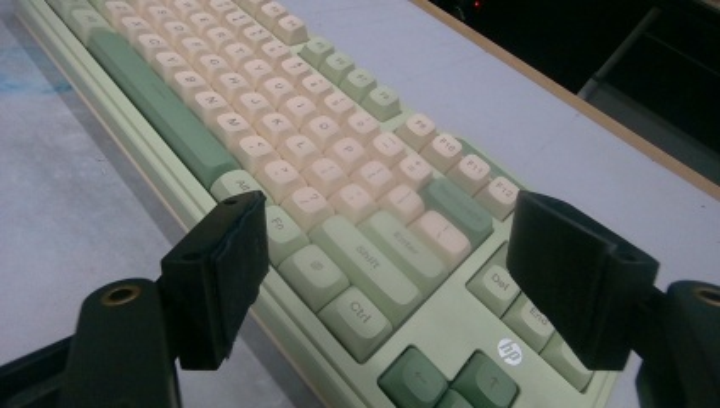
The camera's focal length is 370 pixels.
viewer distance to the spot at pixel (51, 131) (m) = 0.179
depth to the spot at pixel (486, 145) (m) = 0.285
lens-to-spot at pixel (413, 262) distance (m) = 0.150
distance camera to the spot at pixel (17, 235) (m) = 0.143
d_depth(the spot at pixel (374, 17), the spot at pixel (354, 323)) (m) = 0.258
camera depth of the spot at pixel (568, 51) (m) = 1.445
